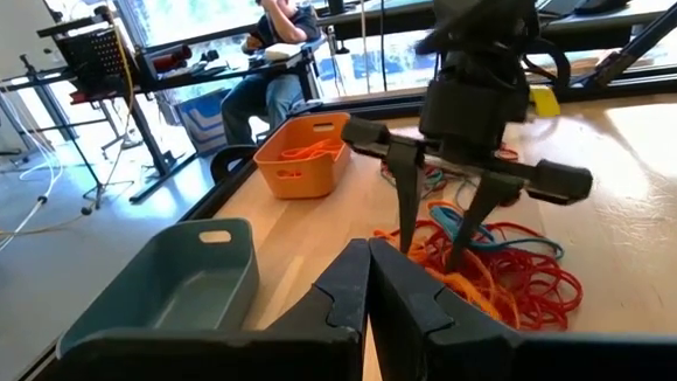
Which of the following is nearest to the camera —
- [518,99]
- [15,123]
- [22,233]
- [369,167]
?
[518,99]

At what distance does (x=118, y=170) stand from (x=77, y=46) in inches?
53.63

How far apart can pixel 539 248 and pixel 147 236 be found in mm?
2196

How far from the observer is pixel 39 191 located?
10.334 feet

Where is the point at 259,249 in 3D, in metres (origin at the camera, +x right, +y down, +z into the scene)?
(-0.085, 0.063, 0.404)

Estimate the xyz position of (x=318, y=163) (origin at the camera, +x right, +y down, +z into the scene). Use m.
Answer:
(-0.024, -0.032, 0.448)

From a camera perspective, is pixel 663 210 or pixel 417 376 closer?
pixel 417 376

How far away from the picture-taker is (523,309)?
26.3 centimetres

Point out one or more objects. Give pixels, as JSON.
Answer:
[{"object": "person", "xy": [269, 27]}]

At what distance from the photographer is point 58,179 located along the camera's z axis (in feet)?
10.896

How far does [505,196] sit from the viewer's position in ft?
0.849

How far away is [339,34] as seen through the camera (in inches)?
39.49

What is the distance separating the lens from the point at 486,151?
0.839 feet

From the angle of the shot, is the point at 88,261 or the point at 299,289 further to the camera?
the point at 88,261

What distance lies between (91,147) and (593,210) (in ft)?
13.643

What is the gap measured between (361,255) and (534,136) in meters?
0.486

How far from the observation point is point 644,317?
24.7 centimetres

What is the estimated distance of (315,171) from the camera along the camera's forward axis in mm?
454
